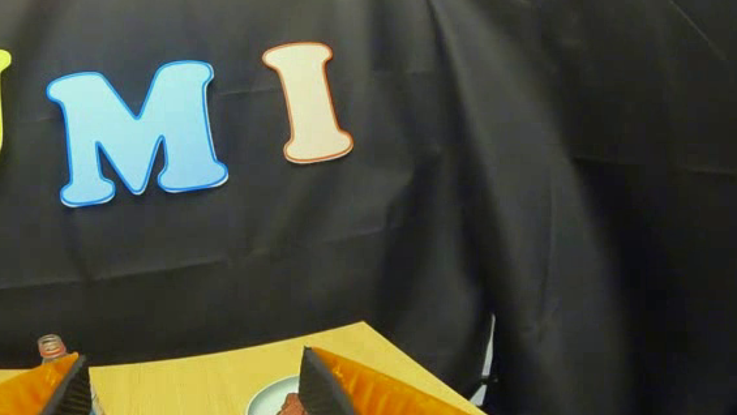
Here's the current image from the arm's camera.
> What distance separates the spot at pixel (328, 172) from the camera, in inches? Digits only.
36.2
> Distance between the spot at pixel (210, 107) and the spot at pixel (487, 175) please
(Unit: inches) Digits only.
24.6
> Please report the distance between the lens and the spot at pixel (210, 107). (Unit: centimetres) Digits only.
79.7
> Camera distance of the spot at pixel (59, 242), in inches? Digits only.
25.6
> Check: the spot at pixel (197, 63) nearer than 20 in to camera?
No.
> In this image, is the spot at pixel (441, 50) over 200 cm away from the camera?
No.
